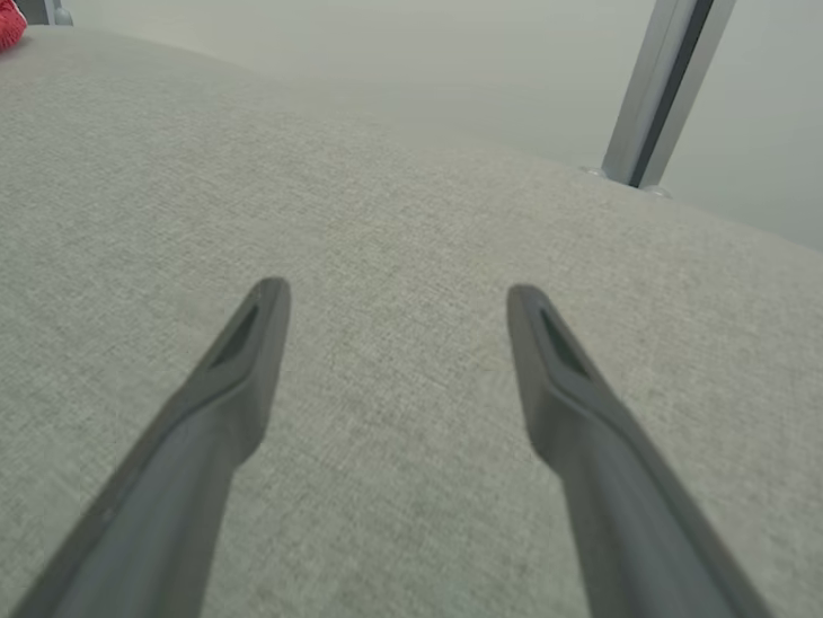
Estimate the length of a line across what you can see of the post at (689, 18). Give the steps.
Physical size ≈ 6.9 cm
Opposite edges: (654, 6), (724, 31)
Size in the image = √((724 - 654)² + (31 - 6)²) = 74 px
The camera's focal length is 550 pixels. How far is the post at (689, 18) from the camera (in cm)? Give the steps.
Depth = focal length × physical size / size in the image = 550 × 6.9 / 74 = 51.3 cm
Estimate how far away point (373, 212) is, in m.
0.239
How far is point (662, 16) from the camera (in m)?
0.525
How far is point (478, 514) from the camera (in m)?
0.131
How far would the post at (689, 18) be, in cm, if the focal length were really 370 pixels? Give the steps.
Depth = focal length × physical size / size in the image = 370 × 6.9 / 74 = 34.5 cm
